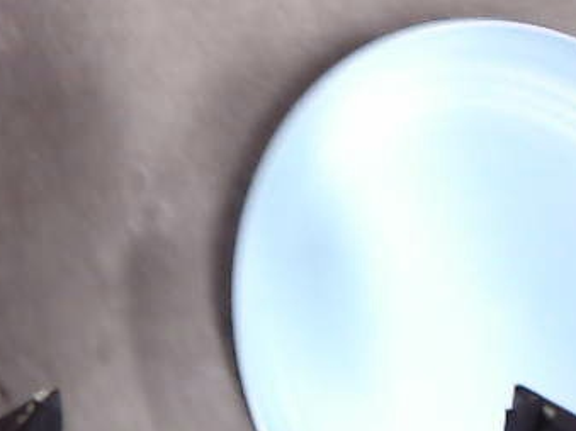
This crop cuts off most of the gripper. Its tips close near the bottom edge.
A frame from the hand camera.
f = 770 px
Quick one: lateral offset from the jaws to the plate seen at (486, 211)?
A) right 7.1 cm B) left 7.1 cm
A
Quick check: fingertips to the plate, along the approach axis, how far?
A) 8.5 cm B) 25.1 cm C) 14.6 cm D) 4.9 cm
C
